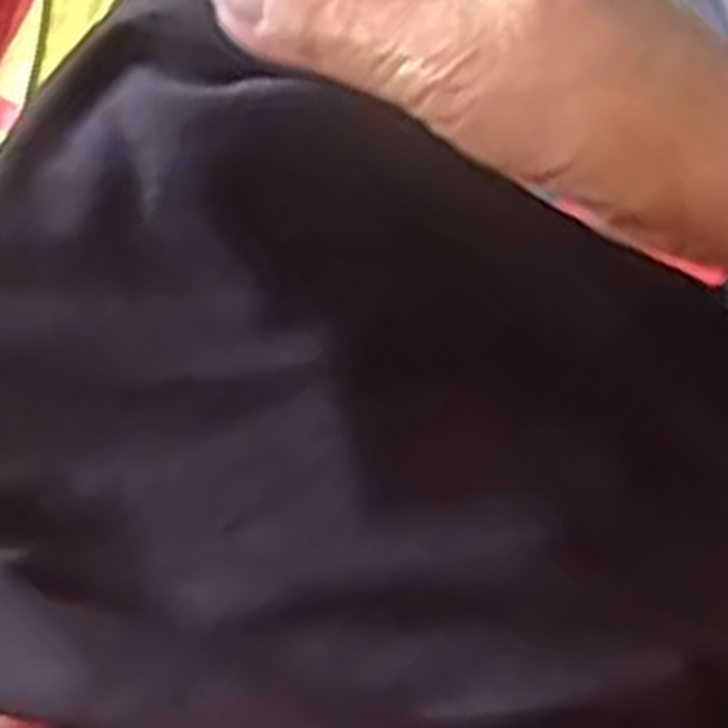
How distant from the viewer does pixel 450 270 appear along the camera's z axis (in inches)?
14.59

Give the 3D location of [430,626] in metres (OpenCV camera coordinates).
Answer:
(0.015, 0.059, 0.321)

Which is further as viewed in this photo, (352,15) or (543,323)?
(543,323)

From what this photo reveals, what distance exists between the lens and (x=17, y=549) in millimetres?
320

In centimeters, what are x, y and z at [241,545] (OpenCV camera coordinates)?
(-2.9, 4.2, 33.0)

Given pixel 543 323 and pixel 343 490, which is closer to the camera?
pixel 343 490

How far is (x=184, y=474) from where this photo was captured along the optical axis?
33.8cm

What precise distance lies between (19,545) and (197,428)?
51 mm

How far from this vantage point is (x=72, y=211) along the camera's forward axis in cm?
35.0

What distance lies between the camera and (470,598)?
325 mm

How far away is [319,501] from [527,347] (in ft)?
0.241

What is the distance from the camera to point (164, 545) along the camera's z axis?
1.079 feet

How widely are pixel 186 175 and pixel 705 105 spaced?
0.397ft

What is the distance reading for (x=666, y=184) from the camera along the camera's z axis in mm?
323

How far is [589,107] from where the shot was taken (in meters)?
0.321

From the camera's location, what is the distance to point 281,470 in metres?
0.339

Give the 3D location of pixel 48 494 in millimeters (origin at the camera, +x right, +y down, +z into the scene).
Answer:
(-73, 30, 330)

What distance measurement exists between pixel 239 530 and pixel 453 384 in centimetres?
6.7

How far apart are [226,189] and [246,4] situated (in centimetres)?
4.3

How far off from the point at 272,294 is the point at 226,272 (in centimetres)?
1.2
